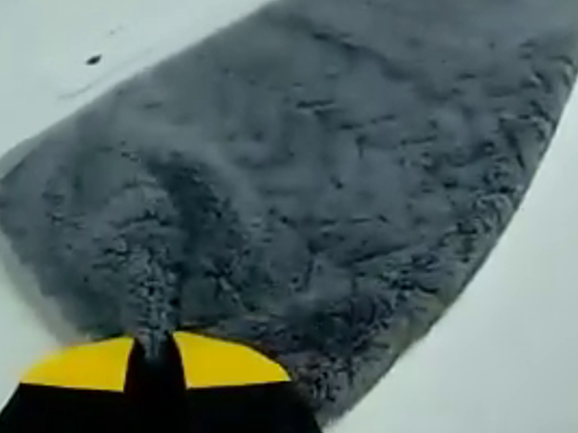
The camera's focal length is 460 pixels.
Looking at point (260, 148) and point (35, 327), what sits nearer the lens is point (35, 327).
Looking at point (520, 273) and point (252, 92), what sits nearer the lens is point (520, 273).
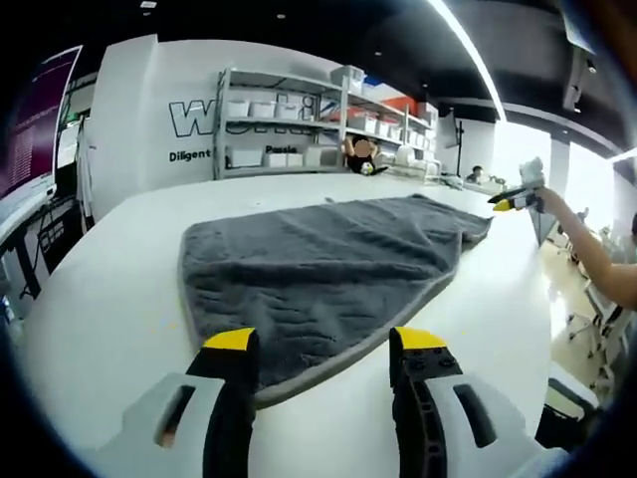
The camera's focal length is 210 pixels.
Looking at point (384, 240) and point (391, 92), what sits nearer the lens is point (384, 240).
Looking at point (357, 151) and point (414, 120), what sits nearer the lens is point (357, 151).
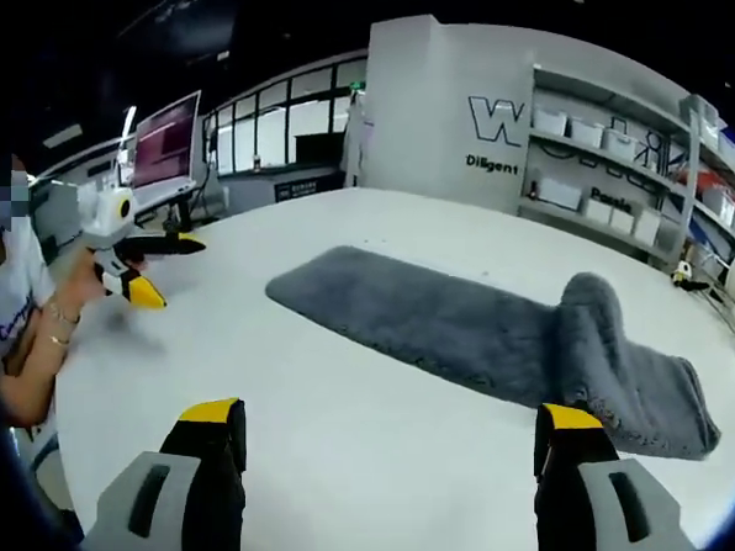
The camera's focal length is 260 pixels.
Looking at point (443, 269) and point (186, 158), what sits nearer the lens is point (443, 269).
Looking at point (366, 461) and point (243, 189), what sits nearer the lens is point (366, 461).
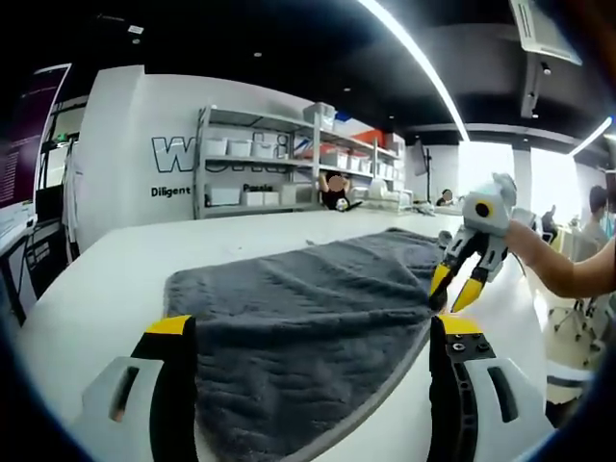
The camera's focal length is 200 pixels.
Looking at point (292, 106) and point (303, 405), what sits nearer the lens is point (303, 405).
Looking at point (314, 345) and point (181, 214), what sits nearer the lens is point (314, 345).
